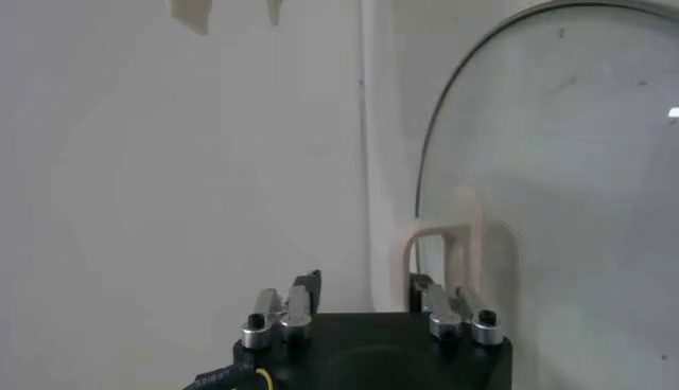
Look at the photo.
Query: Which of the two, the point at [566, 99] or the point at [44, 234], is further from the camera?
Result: the point at [44, 234]
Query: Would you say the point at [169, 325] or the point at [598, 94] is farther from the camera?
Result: the point at [169, 325]
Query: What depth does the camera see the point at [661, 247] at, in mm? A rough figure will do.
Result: 117 mm
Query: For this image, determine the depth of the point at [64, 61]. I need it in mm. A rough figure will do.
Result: 486 mm
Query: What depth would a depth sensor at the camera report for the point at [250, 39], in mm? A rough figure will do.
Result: 514 mm
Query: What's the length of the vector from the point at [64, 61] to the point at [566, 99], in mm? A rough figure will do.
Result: 613 mm
